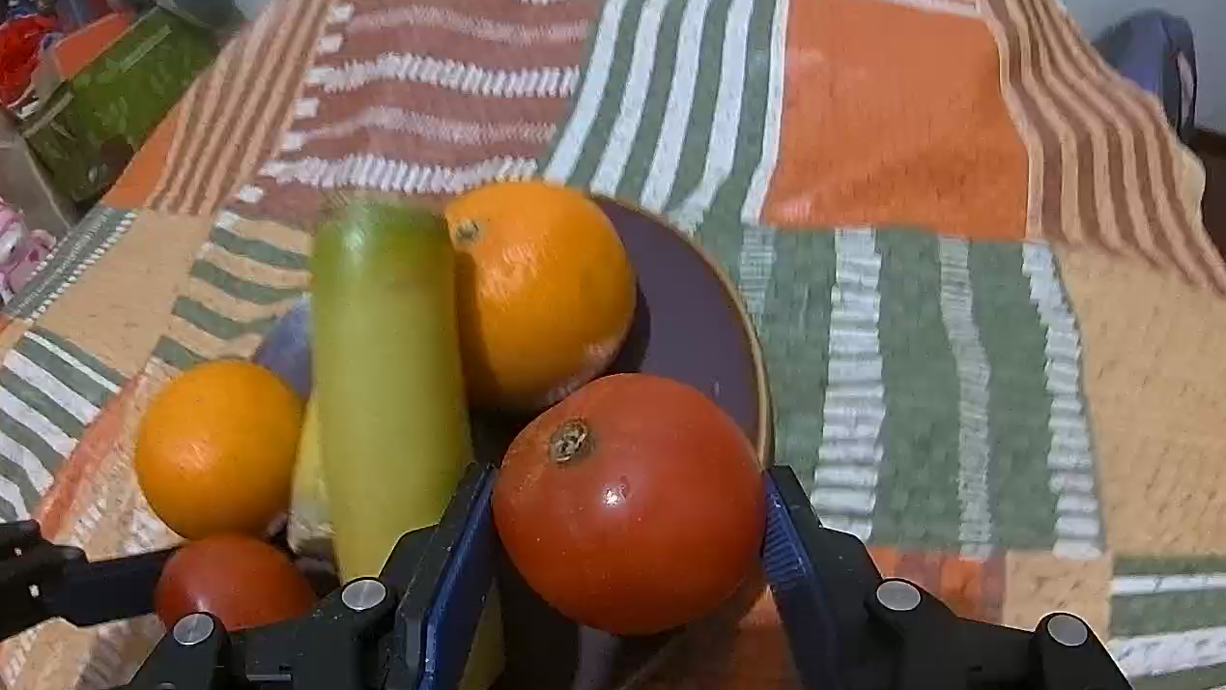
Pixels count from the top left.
Scanning the image from left to right, is the small orange near x=219, y=435 passed before the tomato near x=628, y=504?
A: no
B: yes
Answer: B
Does the small orange near x=219, y=435 miss out on being the more distant of it and the tomato near x=628, y=504 from the lens?
A: yes
B: no
Answer: B
A tool is carried from the small orange near x=219, y=435 straight over to the tomato near x=628, y=504. Does it head right or left in the picture?
A: left
B: right
Answer: B
Leaving out the nearer of the small orange near x=219, y=435 and the tomato near x=628, y=504 to the camera, is the tomato near x=628, y=504 the one left?
A: no
B: yes
Answer: A
Would the part of the green box near x=160, y=72 be in the half of this photo touching the neighbouring image if the neighbour went on the left?
A: no
B: yes
Answer: B
